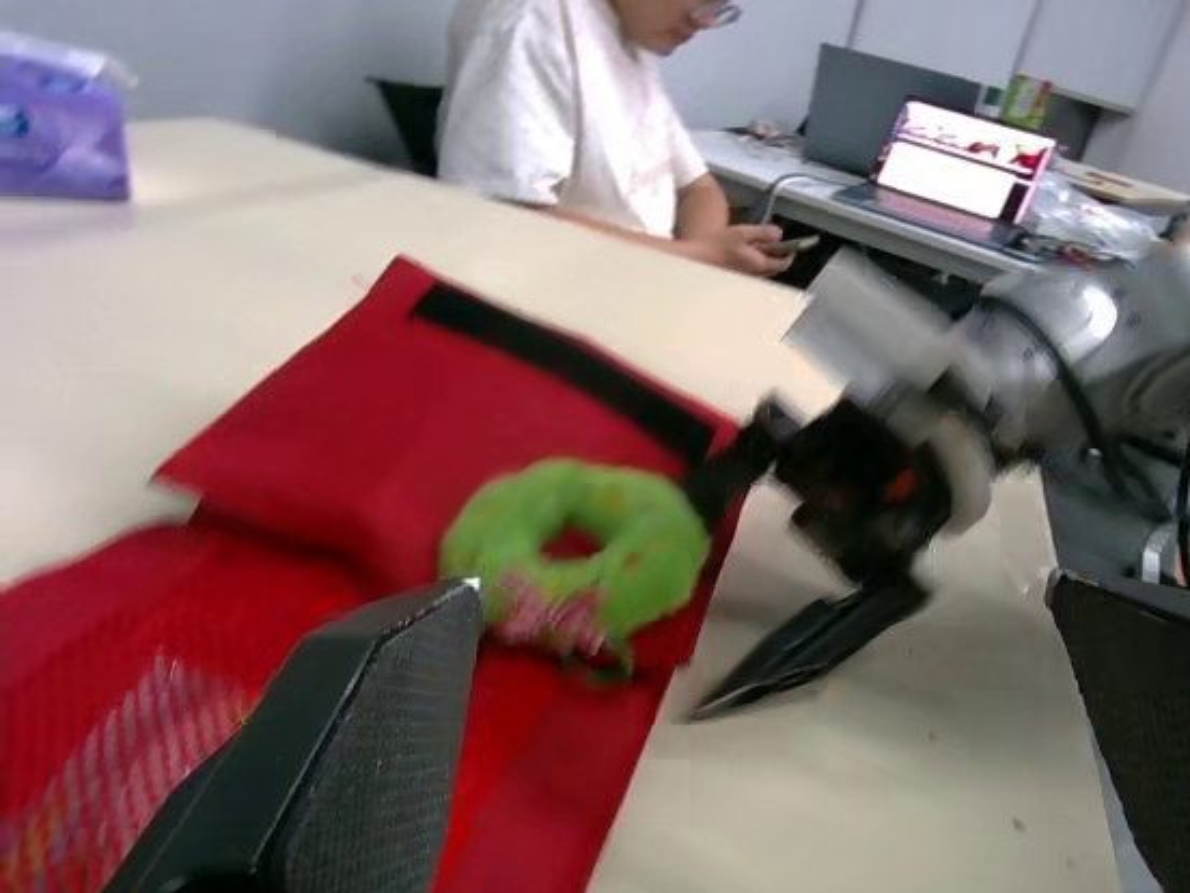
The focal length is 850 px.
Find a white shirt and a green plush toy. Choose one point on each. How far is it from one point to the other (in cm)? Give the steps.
White shirt: at (557, 117), depth ≈ 95.5 cm
Green plush toy: at (583, 605), depth ≈ 24.6 cm
Offset in the image plane ≈ 49.6 cm
Depth offset = 95.5 − 24.6 = 70.9 cm
Total distance = √(offset in the image plane² + depth offset²) = √(49.6² + 70.9²) = 86.5 cm
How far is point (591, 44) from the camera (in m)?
0.96
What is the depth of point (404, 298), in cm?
33.7
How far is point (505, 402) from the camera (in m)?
0.32
